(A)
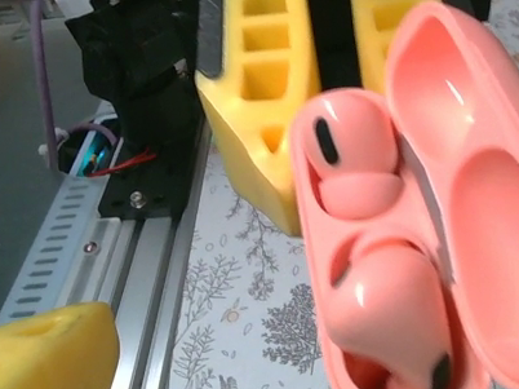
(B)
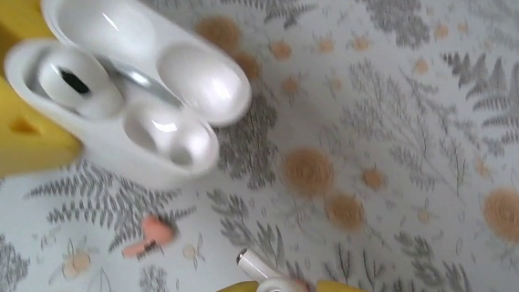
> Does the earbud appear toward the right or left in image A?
Right
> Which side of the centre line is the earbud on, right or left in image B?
Left
